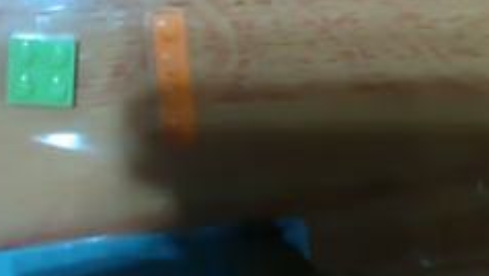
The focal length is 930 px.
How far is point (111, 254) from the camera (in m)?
0.235
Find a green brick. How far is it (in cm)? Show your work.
Position in the image: (40, 58)
Edge pixels: (39, 106), (44, 38)
Span in the image = √((44 − 39)² + (106 − 38)²) = 68 px
Actual span ≈ 1.7 cm
Distance from the camera = focal length × actual span / span in the image = 930 × 1.7 / 68 = 23.2 cm
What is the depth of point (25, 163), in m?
0.234
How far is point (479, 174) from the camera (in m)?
0.237
